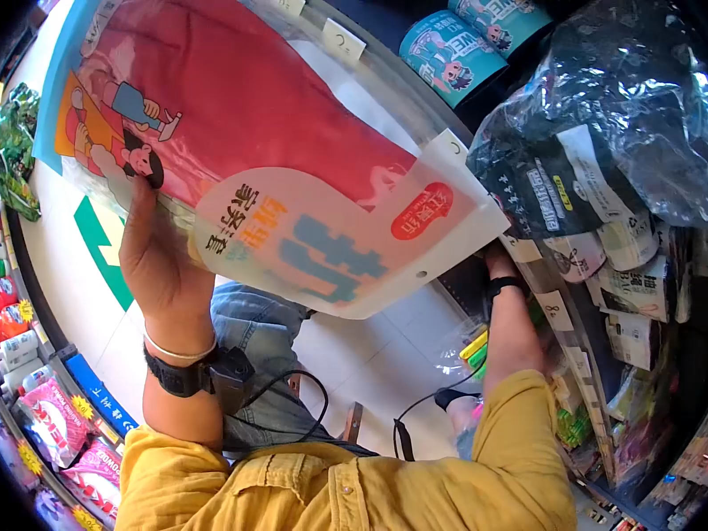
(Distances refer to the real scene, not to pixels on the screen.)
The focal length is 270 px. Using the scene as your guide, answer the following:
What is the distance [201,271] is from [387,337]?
23.51 inches

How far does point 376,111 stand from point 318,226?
0.082 m

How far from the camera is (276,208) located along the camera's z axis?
14.2cm

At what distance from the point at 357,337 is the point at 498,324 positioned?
0.403m

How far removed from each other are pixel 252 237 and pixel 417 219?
0.340 ft

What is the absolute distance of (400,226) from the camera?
0.561 feet

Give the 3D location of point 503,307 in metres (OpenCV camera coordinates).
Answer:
(0.234, 0.068, 0.377)

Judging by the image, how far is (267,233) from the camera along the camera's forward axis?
0.153 metres

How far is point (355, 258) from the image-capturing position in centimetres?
18.3

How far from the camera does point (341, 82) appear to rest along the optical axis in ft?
0.425

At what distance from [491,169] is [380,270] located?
0.119m

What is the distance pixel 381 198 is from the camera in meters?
0.154

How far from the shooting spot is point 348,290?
207mm

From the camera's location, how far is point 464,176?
0.513 ft

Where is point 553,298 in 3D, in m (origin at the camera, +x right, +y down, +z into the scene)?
(0.260, 0.046, 0.284)

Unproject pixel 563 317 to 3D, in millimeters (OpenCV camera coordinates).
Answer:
(287, 76, 286)

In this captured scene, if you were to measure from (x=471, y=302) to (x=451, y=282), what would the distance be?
0.228 feet

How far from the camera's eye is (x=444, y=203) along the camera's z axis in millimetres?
165
